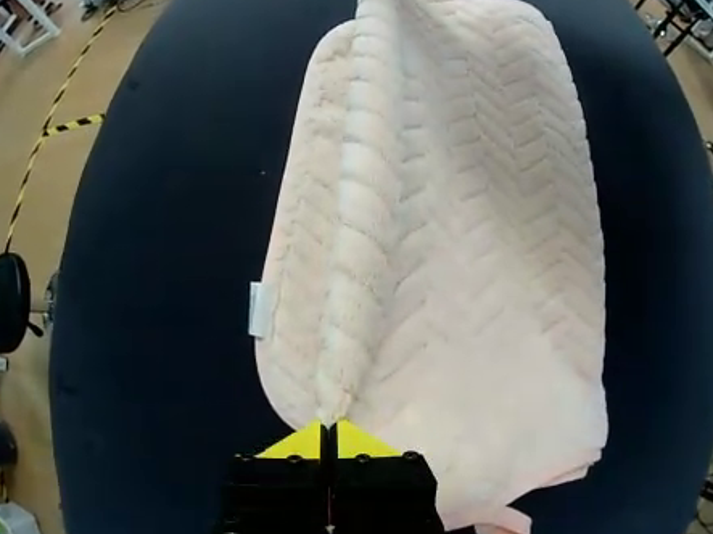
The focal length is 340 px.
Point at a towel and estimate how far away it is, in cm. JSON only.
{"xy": [430, 298], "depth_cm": 16.5}
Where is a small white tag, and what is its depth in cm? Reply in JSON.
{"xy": [258, 322], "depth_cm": 19.5}
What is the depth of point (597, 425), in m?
0.149
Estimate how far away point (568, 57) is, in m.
0.208
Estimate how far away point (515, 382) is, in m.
0.163
